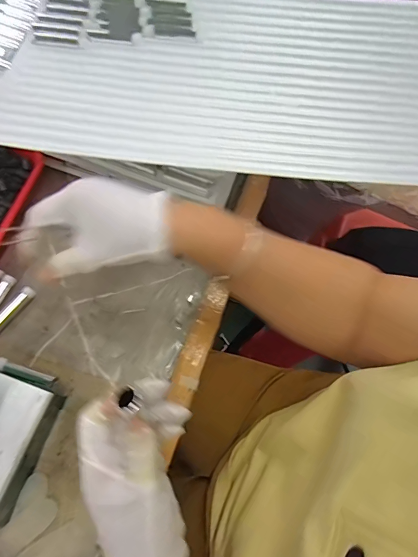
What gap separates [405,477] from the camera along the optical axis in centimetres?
20.3

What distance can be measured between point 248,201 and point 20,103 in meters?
0.281

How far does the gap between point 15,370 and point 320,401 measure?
1.011 ft

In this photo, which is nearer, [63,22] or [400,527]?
[400,527]

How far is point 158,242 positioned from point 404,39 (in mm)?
436

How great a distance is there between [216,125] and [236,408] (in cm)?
32.7

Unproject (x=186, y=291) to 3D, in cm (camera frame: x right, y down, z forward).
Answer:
(-2.7, 1.6, 45.4)

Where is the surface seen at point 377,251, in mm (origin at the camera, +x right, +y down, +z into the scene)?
(306, -48, 709)

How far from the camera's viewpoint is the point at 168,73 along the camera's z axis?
0.450 metres

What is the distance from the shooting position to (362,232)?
2.368 ft

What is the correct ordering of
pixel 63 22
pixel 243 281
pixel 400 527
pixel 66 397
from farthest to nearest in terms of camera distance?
pixel 63 22 → pixel 66 397 → pixel 243 281 → pixel 400 527

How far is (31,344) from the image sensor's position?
0.418 metres

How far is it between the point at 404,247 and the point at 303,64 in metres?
0.395

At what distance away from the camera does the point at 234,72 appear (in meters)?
0.459

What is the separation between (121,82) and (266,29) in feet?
0.660

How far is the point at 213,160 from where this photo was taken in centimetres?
36.8

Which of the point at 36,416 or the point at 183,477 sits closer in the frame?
the point at 36,416

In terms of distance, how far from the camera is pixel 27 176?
47.7cm

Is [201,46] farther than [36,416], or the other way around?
[201,46]

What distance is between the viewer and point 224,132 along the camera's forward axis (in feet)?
1.314

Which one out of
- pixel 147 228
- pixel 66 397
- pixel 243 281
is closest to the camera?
pixel 147 228

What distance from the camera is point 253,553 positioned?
0.981 ft

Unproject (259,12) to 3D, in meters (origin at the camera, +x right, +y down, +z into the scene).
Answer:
(0.064, -0.343, 0.506)
